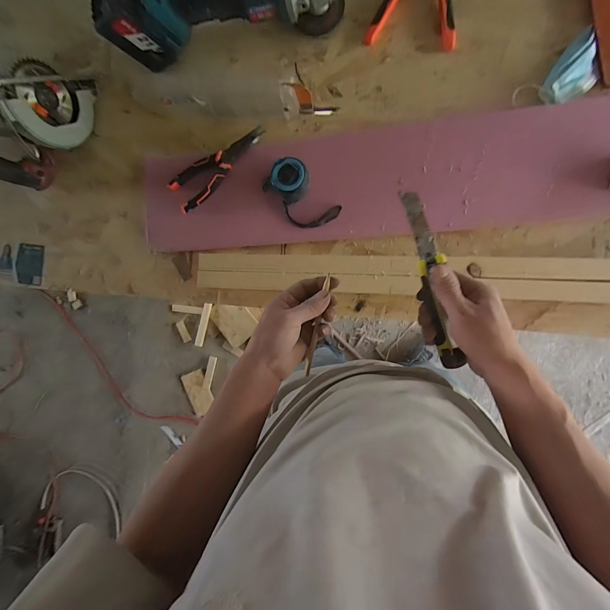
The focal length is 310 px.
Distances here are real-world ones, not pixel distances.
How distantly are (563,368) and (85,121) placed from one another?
1.602m

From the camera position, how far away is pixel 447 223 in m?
0.469

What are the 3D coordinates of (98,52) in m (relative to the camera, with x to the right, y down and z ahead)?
(-0.391, -0.478, 0.582)

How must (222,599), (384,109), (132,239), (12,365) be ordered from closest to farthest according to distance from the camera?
(222,599)
(384,109)
(132,239)
(12,365)

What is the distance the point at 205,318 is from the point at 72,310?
76.8 centimetres

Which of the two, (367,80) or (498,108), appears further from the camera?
(367,80)

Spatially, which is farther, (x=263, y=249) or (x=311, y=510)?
(x=263, y=249)

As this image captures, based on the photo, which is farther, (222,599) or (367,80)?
(367,80)

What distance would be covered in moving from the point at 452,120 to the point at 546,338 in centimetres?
106.8

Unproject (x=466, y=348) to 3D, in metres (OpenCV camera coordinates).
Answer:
(0.168, 0.044, 0.318)

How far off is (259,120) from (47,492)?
2.184 metres

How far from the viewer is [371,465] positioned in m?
0.219

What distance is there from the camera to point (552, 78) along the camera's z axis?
17.10 inches

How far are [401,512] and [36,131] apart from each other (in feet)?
2.301

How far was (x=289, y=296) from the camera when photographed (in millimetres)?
377

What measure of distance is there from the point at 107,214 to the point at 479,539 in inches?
26.99

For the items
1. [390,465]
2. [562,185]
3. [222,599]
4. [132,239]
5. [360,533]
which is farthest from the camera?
[132,239]

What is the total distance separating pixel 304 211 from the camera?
495 mm

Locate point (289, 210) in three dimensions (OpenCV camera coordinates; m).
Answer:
(-0.026, -0.155, 0.501)

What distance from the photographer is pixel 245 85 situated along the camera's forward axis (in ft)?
1.605

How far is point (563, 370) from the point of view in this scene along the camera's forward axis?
45.41 inches

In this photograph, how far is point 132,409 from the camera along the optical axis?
5.120 ft

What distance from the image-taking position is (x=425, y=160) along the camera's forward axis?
1.529 ft
